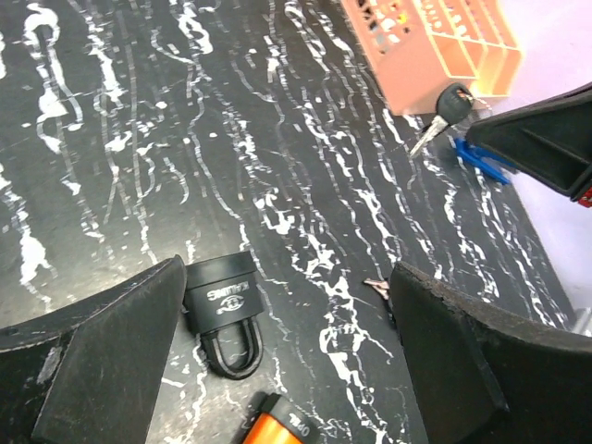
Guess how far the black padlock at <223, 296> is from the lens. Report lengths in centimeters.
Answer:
25.2 centimeters from the camera.
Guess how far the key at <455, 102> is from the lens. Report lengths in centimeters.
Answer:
26.5 centimeters from the camera.
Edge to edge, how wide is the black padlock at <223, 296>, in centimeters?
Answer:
Somewhere near 5.1 centimeters.
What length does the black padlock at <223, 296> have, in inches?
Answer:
About 3.4 inches, I think.
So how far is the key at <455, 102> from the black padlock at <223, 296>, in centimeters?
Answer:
I'd say 21.9 centimeters.
